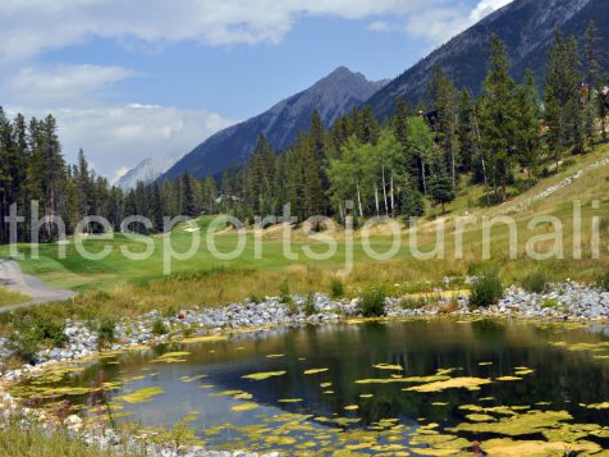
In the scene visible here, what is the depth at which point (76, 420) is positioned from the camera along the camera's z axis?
40.8ft

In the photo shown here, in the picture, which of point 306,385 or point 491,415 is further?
point 306,385

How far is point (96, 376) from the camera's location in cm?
1898

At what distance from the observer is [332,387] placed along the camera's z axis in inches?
624

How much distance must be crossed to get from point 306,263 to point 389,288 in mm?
10536

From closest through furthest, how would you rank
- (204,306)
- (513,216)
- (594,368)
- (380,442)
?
1. (380,442)
2. (594,368)
3. (204,306)
4. (513,216)

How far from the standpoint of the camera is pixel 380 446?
1081cm

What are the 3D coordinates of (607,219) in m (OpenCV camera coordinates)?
(17.04, -0.50, 34.69)

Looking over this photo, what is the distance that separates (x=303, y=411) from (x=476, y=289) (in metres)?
15.6

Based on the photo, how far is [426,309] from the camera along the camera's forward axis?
28340mm

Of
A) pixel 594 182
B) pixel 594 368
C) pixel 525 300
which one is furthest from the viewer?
pixel 594 182

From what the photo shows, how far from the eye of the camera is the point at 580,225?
117ft

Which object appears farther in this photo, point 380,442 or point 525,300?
point 525,300

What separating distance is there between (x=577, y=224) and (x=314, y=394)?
2669cm

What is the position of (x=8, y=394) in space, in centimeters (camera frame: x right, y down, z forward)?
(-764, 430, 1634)

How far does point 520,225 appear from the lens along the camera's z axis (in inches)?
1727

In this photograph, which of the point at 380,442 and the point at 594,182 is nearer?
the point at 380,442

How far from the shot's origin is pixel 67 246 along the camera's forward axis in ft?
198

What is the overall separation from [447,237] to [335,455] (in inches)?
1625

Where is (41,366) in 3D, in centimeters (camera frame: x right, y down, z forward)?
(-898, 473, 2163)

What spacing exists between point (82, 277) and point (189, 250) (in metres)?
11.2

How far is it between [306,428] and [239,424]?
1440 mm

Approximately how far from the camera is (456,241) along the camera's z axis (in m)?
44.5
